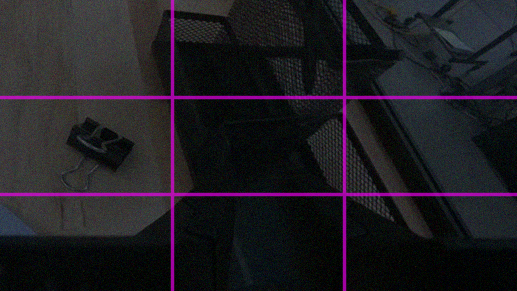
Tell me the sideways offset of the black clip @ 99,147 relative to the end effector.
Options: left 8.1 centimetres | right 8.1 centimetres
left 8.1 centimetres
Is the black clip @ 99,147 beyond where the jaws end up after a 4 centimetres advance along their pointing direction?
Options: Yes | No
Yes
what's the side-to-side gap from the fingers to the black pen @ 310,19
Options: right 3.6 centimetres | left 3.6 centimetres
right 3.6 centimetres
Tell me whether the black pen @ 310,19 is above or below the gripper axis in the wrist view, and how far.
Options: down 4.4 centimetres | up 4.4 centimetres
up 4.4 centimetres
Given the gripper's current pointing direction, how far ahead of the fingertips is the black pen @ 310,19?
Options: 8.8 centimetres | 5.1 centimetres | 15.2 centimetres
8.8 centimetres
